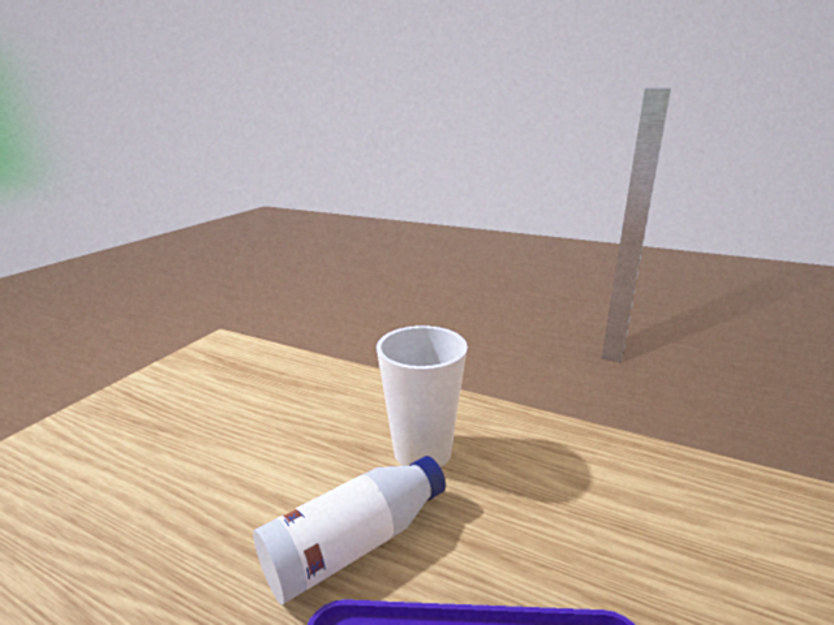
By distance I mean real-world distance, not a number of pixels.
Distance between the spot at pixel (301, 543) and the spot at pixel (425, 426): 12.8 cm
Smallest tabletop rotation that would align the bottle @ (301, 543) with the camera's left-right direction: 37 deg
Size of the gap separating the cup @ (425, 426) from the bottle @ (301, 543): 1.4 cm
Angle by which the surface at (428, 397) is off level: 84 deg
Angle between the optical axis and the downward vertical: 66 deg
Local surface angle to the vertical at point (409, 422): 6 deg
